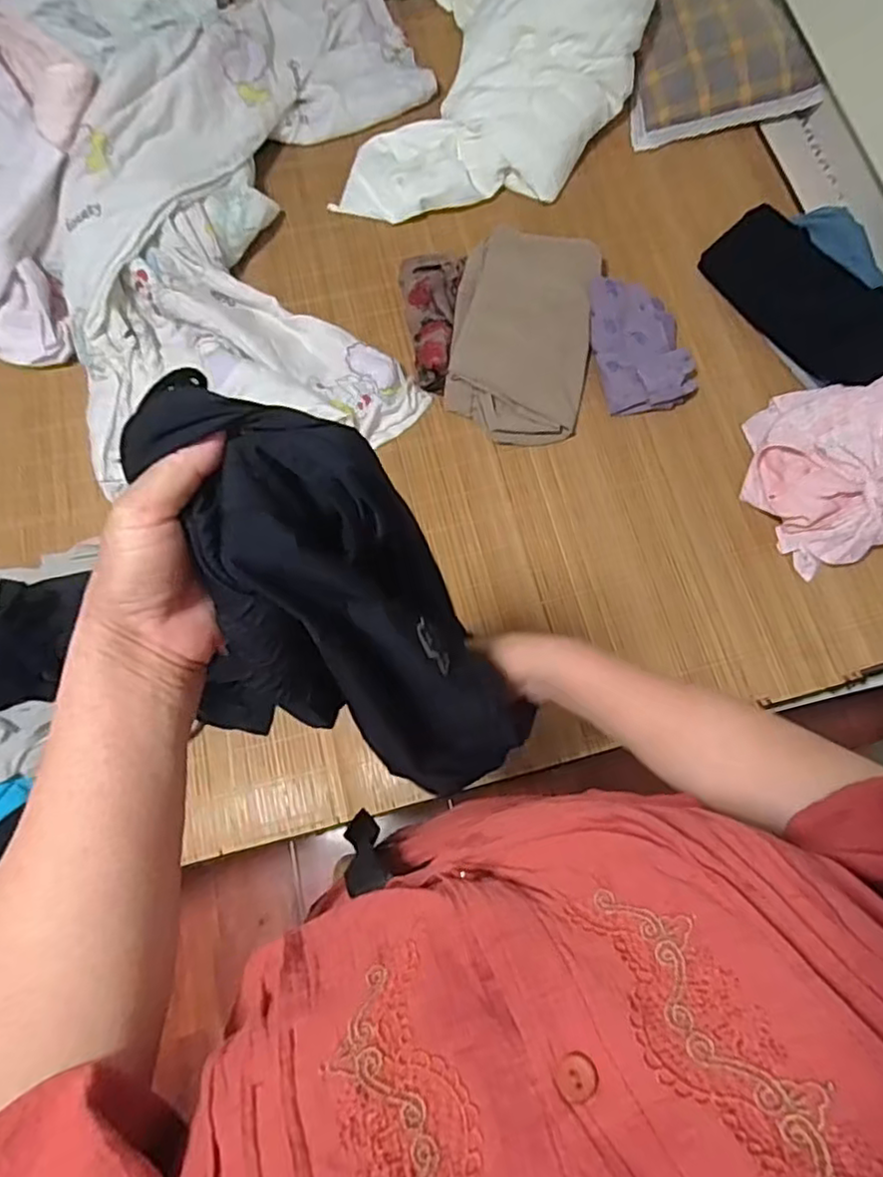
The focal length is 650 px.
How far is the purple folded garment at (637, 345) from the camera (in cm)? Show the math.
Endpoints: (605, 276), (645, 412)
Real size ≈ 22.5 cm
Size in pixels = √((645 - 605)² + (412 - 276)²) = 142 px
Distance from the camera = focal length · real size / size in pixels = 650 · 22.5 / 142 = 103.0 cm
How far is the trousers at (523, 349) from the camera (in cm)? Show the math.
Endpoints: (534, 234), (503, 444)
Real size ≈ 32.5 cm
Size in pixels = √((534 - 503)² + (444 - 234)²) = 212 px
Distance from the camera = focal length · real size / size in pixels = 650 · 32.5 / 212 = 99.6 cm
